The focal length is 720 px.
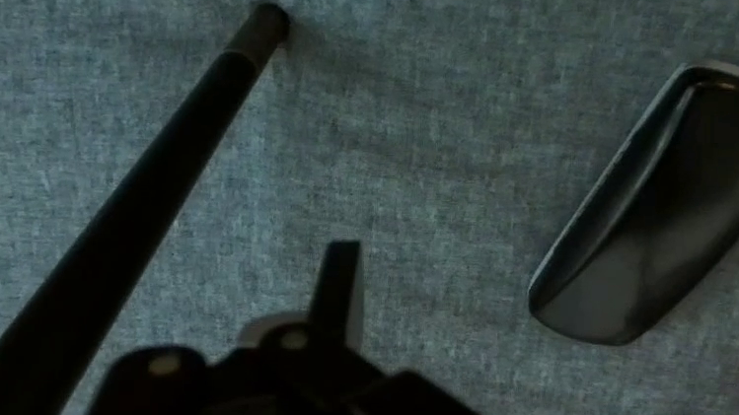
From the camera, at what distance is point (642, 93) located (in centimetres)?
30.2

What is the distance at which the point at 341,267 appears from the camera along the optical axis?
14.2 centimetres

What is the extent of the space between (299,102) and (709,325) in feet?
0.777

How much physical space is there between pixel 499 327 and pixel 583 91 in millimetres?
145

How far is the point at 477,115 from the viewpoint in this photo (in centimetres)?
32.6

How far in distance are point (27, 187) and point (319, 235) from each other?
167 millimetres

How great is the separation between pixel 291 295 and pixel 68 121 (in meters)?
0.148

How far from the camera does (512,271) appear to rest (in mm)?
369

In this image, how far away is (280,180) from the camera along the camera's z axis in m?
0.370

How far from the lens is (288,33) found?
355 mm

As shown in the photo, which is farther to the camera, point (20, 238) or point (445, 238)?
point (20, 238)

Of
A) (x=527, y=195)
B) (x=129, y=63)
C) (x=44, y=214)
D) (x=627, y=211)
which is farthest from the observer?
(x=44, y=214)

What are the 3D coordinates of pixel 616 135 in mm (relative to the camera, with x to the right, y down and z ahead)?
(109, -32, 313)

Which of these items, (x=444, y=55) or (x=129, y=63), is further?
(x=129, y=63)

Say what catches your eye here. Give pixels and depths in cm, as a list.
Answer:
- glossy oblong case [670,211]: 30.1 cm

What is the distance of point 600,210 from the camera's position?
0.315m

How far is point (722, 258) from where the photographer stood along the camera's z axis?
33.7cm

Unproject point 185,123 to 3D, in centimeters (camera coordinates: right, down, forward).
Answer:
(-6.7, -3.1, 27.3)
